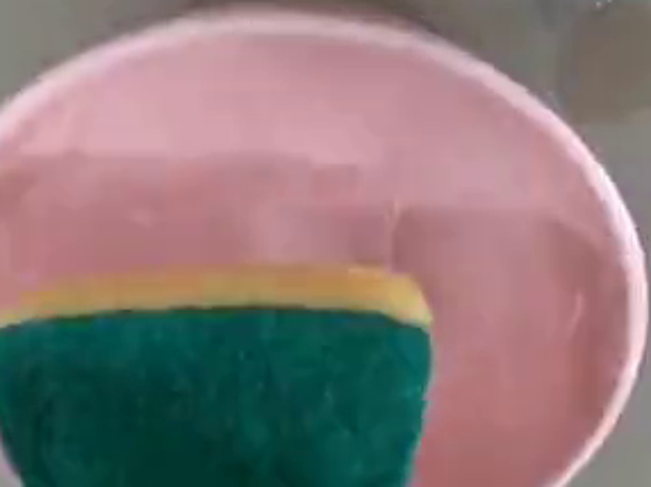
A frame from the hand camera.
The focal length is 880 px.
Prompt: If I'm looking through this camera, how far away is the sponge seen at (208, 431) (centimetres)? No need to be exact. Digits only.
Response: 12

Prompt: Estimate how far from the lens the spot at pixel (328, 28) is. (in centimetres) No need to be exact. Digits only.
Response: 14

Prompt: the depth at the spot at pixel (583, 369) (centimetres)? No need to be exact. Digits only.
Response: 18

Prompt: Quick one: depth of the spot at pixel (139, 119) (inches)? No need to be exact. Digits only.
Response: 7

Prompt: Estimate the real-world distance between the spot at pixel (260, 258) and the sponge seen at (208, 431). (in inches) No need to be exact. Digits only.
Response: 3

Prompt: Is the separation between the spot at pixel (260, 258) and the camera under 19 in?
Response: yes

